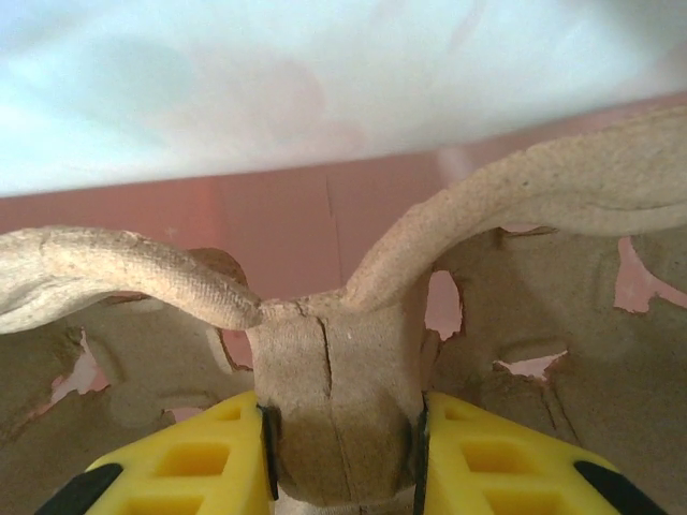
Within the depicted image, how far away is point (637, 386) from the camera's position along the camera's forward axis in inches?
4.13

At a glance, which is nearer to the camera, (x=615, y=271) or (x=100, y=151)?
(x=615, y=271)

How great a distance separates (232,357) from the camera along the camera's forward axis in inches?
4.42

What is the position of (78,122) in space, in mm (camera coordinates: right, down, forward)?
(-157, -83, 253)

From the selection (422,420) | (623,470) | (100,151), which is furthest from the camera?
(100,151)

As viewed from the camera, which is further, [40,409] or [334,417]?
[40,409]

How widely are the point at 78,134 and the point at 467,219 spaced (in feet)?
0.88

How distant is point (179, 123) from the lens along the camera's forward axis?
24.6 centimetres

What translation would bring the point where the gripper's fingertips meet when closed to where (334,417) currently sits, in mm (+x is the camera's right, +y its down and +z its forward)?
(-2, -6, -15)

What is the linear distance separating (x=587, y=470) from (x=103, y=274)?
8.3cm

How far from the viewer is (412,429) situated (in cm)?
7.8

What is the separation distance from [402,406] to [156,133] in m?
0.23

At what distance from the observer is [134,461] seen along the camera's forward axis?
64 mm

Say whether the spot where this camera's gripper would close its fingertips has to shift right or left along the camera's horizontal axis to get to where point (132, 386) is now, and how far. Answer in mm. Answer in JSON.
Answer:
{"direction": "left", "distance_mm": 59}

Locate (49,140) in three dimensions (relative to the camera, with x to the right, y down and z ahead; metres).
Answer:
(-0.179, -0.074, 0.259)

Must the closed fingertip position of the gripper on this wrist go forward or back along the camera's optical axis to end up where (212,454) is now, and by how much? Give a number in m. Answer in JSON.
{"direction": "back", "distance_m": 0.022}

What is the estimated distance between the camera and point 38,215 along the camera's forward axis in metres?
0.27

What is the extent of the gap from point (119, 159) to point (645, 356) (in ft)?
0.90

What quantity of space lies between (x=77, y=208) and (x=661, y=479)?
1.009 ft

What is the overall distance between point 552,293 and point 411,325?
0.150ft

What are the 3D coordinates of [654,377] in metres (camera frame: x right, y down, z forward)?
(0.079, 0.030, 0.104)

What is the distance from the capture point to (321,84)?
0.751 feet

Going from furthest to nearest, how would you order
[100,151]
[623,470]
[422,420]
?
[100,151], [623,470], [422,420]

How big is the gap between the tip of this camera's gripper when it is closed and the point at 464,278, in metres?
0.04

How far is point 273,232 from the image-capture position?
0.838ft

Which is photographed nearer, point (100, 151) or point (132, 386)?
point (132, 386)

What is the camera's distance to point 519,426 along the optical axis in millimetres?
73
